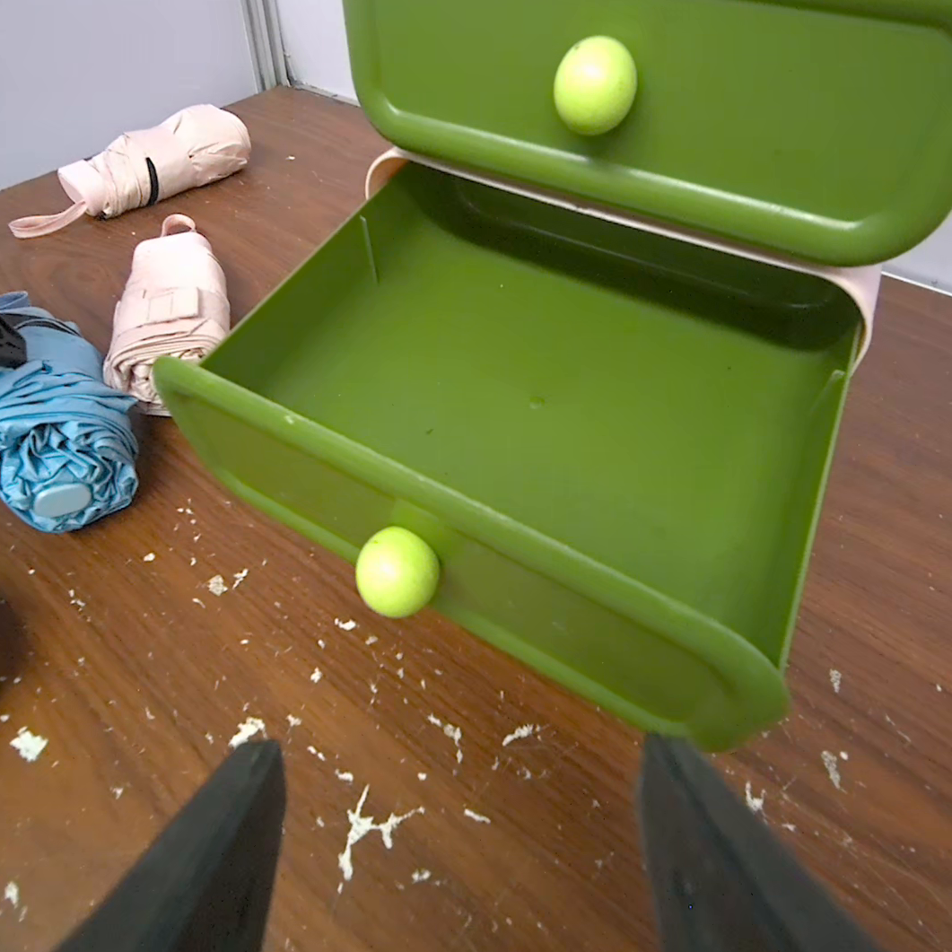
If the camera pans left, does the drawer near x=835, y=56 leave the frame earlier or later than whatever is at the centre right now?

earlier

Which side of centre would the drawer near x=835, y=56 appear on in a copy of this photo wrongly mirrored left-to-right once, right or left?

left

